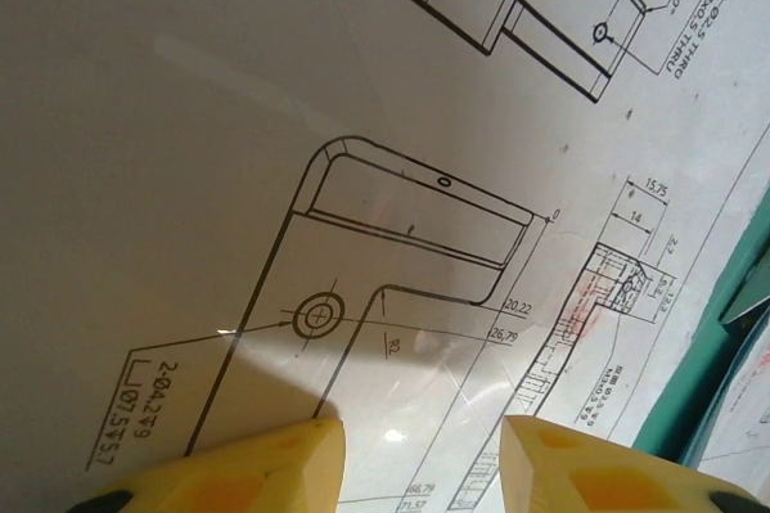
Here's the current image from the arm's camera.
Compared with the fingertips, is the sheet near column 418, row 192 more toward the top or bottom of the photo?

Top

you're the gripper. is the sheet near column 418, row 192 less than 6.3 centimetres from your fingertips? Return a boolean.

True

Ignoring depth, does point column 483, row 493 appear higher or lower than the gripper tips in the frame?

Lower

